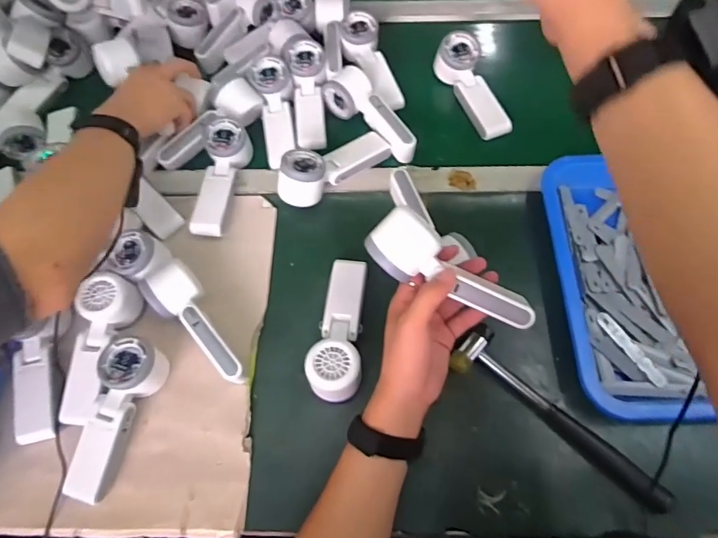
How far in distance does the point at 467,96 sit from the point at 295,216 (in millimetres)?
314

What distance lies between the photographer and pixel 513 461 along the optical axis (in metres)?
0.48

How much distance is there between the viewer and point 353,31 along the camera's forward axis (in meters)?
0.70

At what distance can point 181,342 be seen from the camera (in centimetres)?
54.3

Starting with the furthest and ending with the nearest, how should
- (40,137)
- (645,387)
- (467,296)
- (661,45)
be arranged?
(40,137), (645,387), (467,296), (661,45)

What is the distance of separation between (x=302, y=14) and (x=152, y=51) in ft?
0.79

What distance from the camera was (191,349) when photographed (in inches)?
21.29

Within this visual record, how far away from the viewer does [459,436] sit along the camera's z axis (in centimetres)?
49.0

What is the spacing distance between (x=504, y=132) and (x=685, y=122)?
1.443ft

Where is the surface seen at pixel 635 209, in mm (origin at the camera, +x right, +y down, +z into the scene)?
(167, -36, 271)

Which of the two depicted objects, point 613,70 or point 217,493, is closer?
point 613,70

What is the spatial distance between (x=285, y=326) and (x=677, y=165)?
42.6 cm

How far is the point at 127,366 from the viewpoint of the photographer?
49.9 centimetres

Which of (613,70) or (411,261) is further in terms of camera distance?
(411,261)

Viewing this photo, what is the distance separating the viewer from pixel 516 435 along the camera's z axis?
48.7 centimetres

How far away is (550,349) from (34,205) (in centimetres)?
52.9

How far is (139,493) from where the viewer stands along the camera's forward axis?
19.39 inches

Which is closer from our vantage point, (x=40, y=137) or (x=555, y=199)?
(x=555, y=199)

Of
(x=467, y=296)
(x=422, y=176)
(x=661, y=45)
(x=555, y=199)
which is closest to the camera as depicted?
(x=661, y=45)

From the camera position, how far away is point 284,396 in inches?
20.52

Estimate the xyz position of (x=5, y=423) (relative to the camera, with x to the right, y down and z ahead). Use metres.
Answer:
(-0.400, 0.176, 0.519)

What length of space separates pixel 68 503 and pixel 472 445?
438 mm

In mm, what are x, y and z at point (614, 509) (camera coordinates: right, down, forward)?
(254, 239, 448)
